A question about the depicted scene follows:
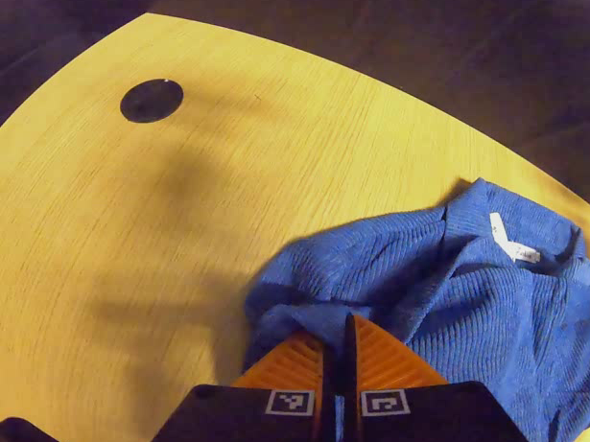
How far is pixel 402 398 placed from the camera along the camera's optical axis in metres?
0.071

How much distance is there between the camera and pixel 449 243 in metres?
0.189

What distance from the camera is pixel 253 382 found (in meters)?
0.085

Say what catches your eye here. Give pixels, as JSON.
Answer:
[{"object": "blue knit garment", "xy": [492, 316]}, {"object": "bench", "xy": [107, 239]}, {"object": "small smooth white label", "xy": [510, 246]}]

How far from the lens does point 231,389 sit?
0.075m

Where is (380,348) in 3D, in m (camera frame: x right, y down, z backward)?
(0.030, 0.054, -0.101)

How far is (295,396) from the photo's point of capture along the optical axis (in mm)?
77

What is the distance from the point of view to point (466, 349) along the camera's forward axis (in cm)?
13.7

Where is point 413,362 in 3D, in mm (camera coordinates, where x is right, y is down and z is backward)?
(39, 57, -90)

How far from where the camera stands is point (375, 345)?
0.338 feet

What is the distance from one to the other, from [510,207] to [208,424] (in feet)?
0.857

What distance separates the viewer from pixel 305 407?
0.240ft
